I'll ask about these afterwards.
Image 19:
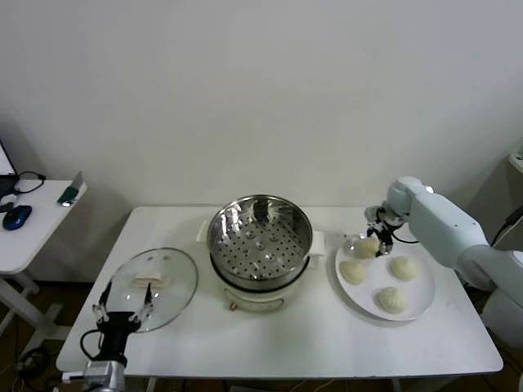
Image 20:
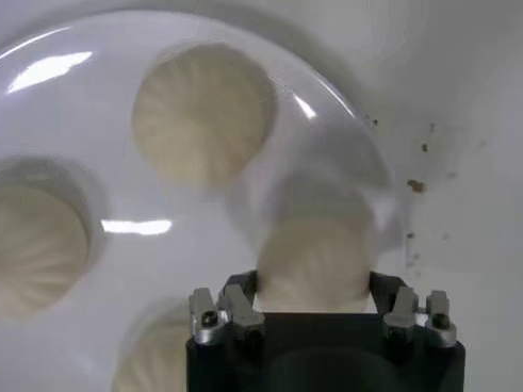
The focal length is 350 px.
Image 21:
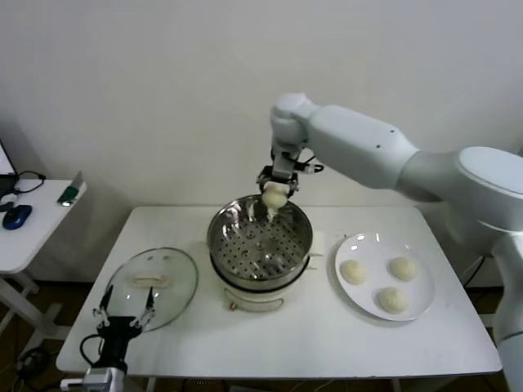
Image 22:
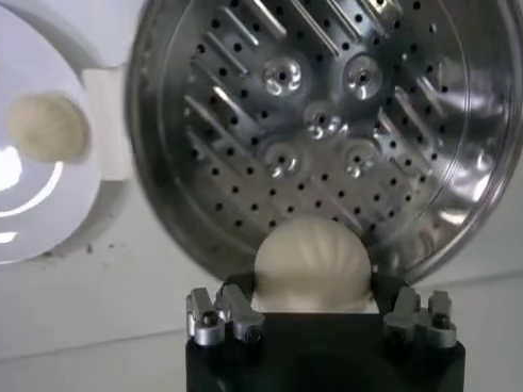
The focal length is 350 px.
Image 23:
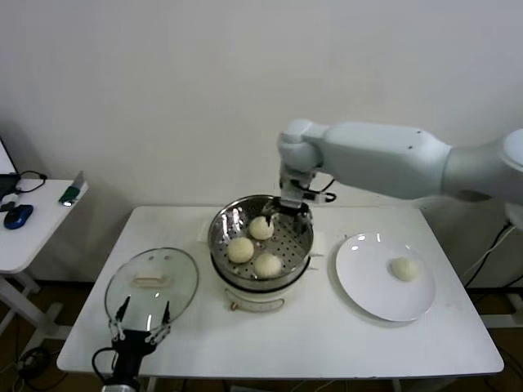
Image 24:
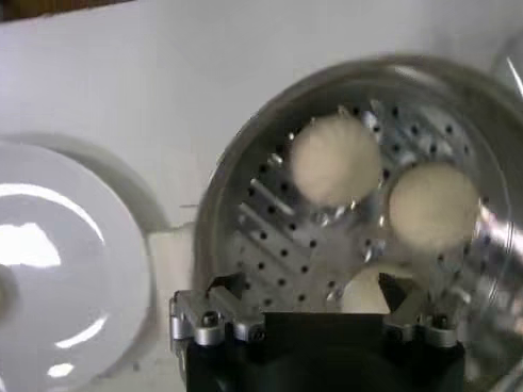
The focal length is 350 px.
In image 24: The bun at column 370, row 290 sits 29.7 cm from the camera.
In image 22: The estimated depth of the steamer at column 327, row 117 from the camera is 32.1 cm.
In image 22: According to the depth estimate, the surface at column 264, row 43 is 30.0 cm from the camera.
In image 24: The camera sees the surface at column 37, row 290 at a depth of 47.4 cm.
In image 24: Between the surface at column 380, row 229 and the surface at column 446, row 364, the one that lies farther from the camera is the surface at column 380, row 229.
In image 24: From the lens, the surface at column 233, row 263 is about 32.5 cm away.
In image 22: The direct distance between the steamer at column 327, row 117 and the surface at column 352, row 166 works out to 5.3 cm.
